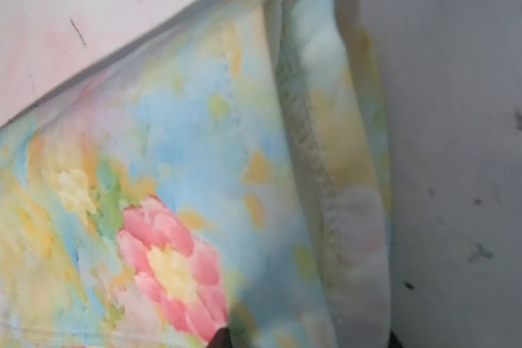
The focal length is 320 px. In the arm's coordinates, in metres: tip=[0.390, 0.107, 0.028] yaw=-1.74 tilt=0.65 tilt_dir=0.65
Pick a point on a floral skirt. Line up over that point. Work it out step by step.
Floral skirt: at (130, 206)
Where the gripper would land: (293, 344)
Offset right in the picture ≈ -0.054 m
Offset up in the picture ≈ 0.035 m
Picture right, in the arm's axes = (cos(yaw), sin(yaw)) = (cos(-1.74), sin(-1.74)) = (-0.168, -0.986)
Picture up, in the arm's axes = (-sin(yaw), cos(yaw)) = (0.986, -0.168)
Move = offset right * picture right + offset up * picture up = -0.054 * (-0.168, -0.986) + 0.035 * (0.986, -0.168) = (0.044, 0.047) m
New position = tip + move = (0.390, 0.107) + (0.044, 0.047) = (0.434, 0.154) m
Distance to move = sqrt(0.044^2 + 0.047^2) = 0.064 m
Lined up to begin with (within 0.02 m)? 0.064 >= 0.02, so no
